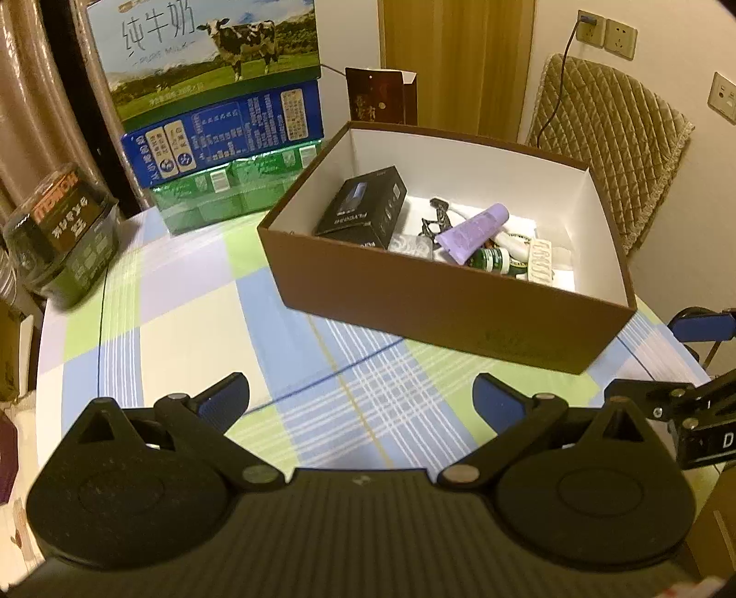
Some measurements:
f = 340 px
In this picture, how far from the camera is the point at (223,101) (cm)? 36.3 cm
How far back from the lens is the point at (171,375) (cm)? 33.6 cm
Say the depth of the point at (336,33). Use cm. 65.5 cm
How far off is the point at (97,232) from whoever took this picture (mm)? 408 mm
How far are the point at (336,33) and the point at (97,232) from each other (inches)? 27.0 in
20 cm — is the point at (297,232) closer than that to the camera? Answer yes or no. no
